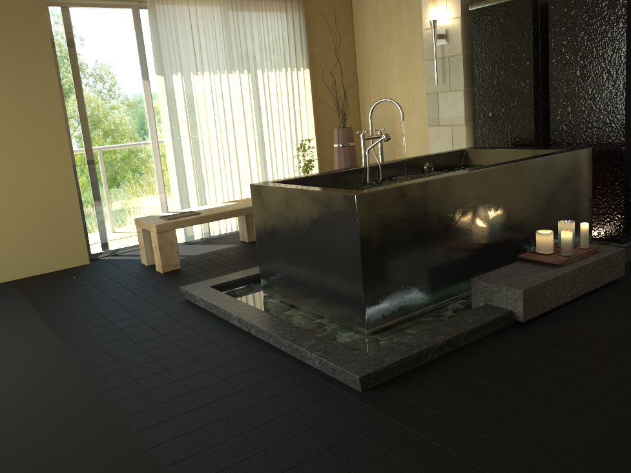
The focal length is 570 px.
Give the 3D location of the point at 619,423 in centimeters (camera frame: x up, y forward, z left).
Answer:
(-66, 201, -107)

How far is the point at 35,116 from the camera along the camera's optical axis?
4793 millimetres

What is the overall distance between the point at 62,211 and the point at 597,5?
14.9ft

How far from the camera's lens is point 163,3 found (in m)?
5.25

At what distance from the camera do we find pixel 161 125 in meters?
5.61

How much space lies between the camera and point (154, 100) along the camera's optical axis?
18.2 feet

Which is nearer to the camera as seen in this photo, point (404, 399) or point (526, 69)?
point (404, 399)

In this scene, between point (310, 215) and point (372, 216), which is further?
point (310, 215)

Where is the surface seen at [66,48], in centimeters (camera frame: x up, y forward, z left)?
(165, 501, 219)

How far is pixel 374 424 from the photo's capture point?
2.16m

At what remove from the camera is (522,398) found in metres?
2.24

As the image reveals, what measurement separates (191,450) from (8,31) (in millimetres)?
4026

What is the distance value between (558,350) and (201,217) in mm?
3041

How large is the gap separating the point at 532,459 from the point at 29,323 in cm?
313

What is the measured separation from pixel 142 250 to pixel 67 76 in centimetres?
169

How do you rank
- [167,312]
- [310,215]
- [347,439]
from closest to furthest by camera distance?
[347,439] < [310,215] < [167,312]

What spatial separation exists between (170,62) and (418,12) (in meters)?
2.51

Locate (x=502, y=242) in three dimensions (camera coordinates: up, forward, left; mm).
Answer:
(-35, 3486, -1140)

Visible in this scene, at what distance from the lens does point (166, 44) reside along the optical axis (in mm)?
5309

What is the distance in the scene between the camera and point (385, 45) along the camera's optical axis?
6.20 metres

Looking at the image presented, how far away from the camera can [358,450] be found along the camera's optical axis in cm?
200

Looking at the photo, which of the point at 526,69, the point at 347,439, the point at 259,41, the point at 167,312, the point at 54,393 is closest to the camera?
the point at 347,439

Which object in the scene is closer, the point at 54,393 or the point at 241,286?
the point at 54,393
